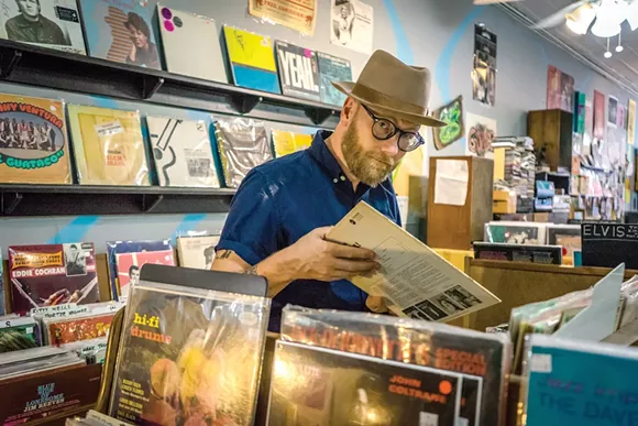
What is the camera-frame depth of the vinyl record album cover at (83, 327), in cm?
197.6
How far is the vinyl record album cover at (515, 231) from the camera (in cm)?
323.7
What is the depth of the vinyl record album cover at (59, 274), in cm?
216.2
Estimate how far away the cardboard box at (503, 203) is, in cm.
464.1
